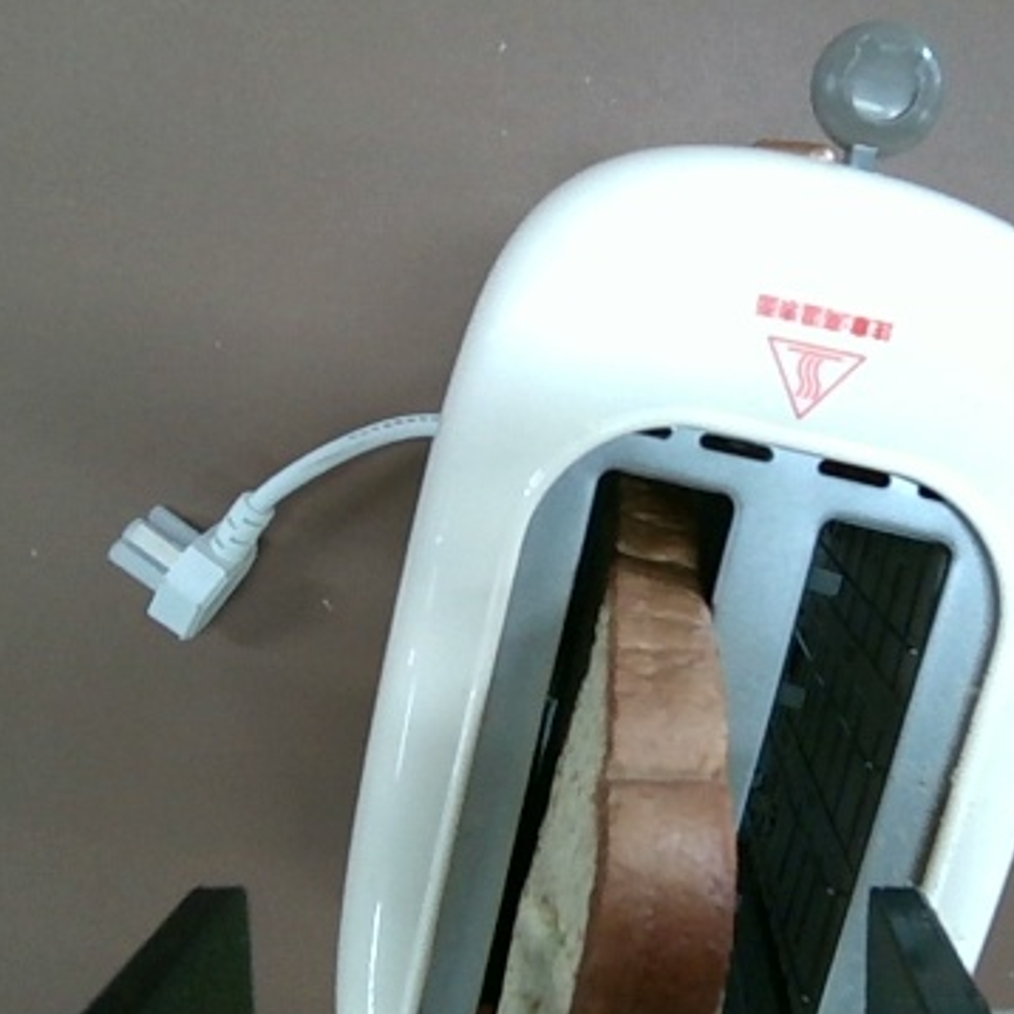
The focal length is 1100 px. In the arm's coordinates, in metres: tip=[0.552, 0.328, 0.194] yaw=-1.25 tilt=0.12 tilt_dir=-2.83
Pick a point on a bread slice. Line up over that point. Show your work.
Bread slice: pixel (624, 927)
Going straight down, the gripper lands at: (560, 913)
Gap right in the image ~ 0.010 m
Gap up in the image ~ 0.016 m
Image right, in the arm's axes = (cos(yaw), sin(yaw)) = (cos(-1.25), sin(-1.25)) = (0.315, -0.949)
Image up, in the arm's axes = (-sin(yaw), cos(yaw)) = (0.949, 0.315)
Move = gap right * image right + gap up * image up = 0.010 * (0.315, -0.949) + 0.016 * (0.949, 0.315) = (0.018, -0.004) m
Target = tip + move = (0.552, 0.328) + (0.018, -0.004) = (0.570, 0.324) m
Distance to move = sqrt(0.018**2 + (-0.004)**2) = 0.018 m
Lined up to begin with (within 0.02 m)? 0.018 < 0.02, so yes
